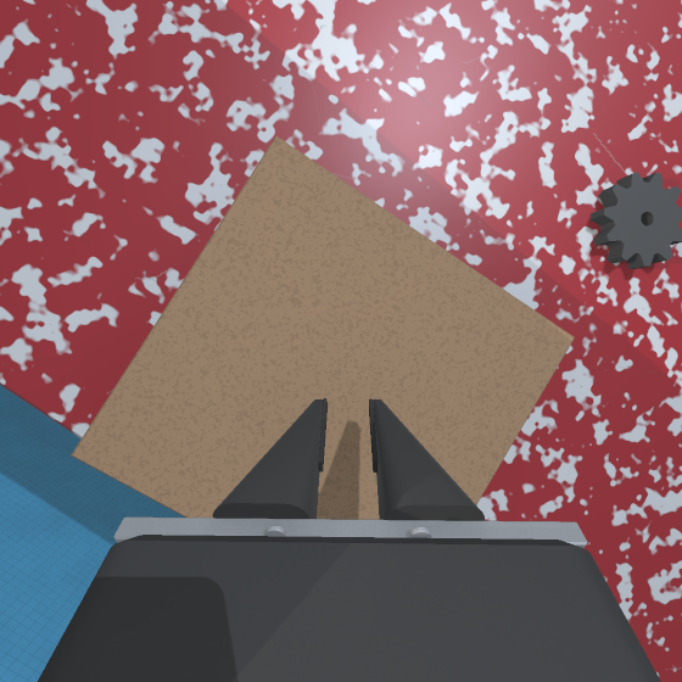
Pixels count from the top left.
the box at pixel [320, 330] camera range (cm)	16
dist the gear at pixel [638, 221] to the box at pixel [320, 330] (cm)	17
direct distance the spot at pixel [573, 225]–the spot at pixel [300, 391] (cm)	17
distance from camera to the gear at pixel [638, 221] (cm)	20
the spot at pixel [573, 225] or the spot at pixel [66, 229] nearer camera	spot at pixel [66, 229]
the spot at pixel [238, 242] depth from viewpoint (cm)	16
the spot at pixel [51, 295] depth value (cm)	17
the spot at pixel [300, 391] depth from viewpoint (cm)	16
